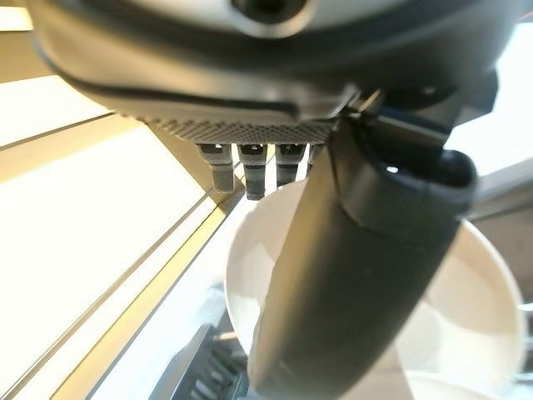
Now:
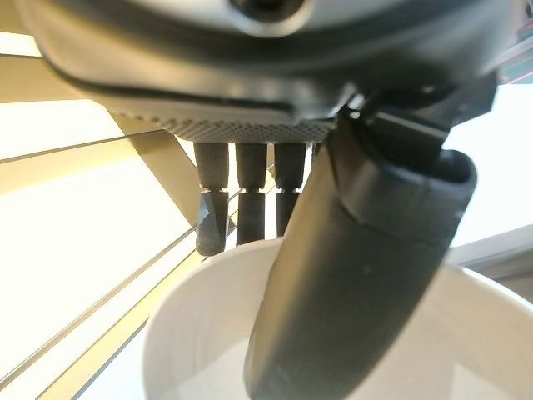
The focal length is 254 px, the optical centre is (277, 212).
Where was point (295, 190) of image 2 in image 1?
hidden
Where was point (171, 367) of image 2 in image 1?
[234, 294]
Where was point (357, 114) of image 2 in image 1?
on the gripper
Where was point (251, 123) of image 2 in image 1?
on the gripper
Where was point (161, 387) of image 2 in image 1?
[229, 308]
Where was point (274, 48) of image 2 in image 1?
on the gripper
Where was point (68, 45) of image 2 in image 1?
on the gripper
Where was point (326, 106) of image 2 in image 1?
on the gripper
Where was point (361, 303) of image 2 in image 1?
on the gripper
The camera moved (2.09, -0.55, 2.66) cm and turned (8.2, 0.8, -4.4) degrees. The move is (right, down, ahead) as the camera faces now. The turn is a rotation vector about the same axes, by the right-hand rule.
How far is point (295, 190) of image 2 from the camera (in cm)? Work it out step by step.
Same point in image 1: hidden, so can't triangulate
Depth by eye ≈ 13.1 cm
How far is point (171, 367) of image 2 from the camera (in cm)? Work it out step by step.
Same point in image 1: (234, 294)
Lens distortion: small
With the camera's turn undone = (234, 294) rotated by (-8.2, -0.8, 4.4) degrees = (220, 333)
Disparity in x = 220 - 171 = 49 px
Pixels from centre = 220 - 277 = -57 px
Depth = (focal length × move right - pixels from centre × move ahead) / disparity = (254 × 2.09 - (-57) × 2.66) / 49 = (530.86 - (-151.62)) / 49 = 682.48 / 49 = 13.9 cm
